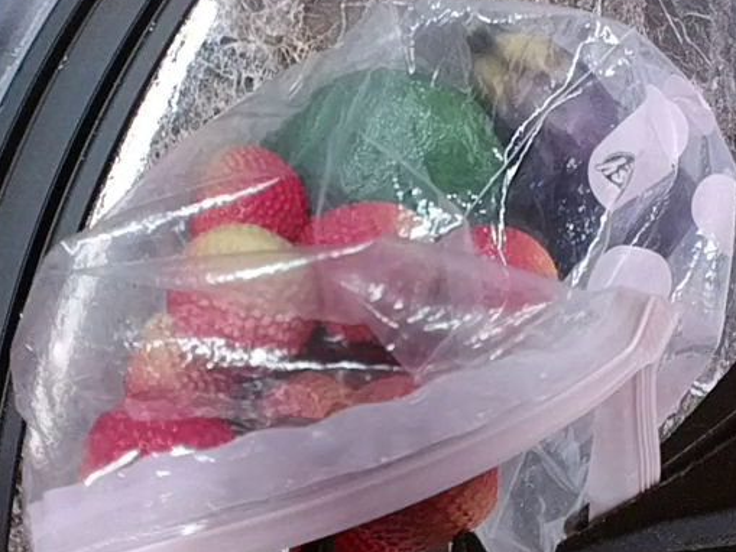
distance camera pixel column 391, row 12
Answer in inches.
~8.0 in
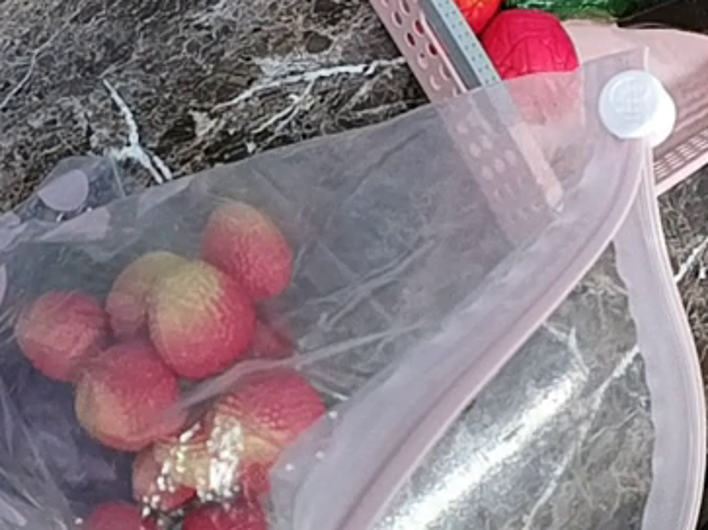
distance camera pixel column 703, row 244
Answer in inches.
~17.1 in
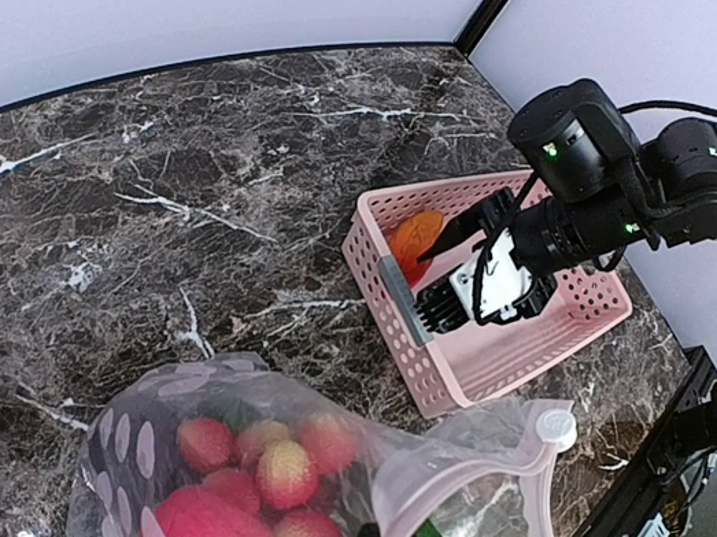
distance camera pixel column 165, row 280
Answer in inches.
~15.6 in
